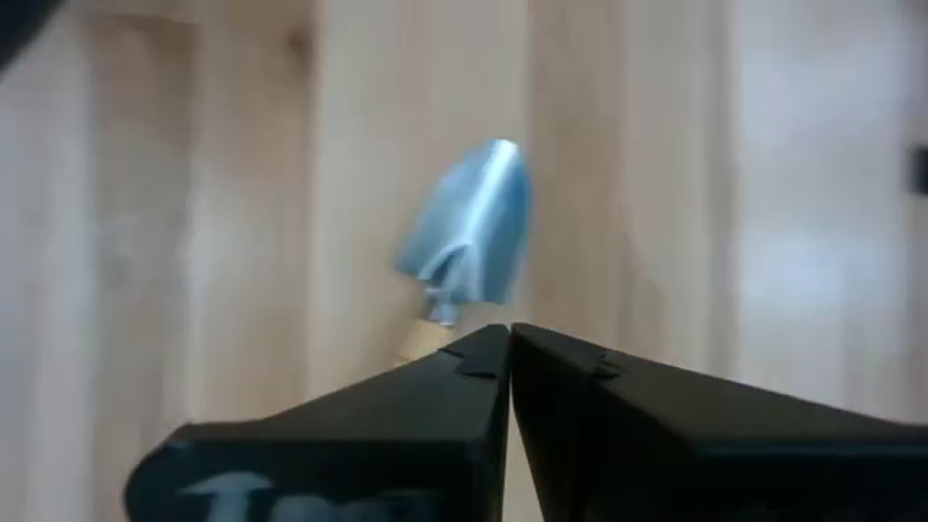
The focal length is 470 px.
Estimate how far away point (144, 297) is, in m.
0.171
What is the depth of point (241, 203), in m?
0.179
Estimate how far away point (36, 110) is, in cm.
16.6
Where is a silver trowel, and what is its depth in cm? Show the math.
Location: (467, 232)
Edges: (409, 236), (515, 276)
Apparent size = √((515 - 409)² + (276 - 236)²) = 113 px
Actual size ≈ 4.6 cm
Depth = focal length × actual size / apparent size = 470 × 4.6 / 113 = 19.1 cm
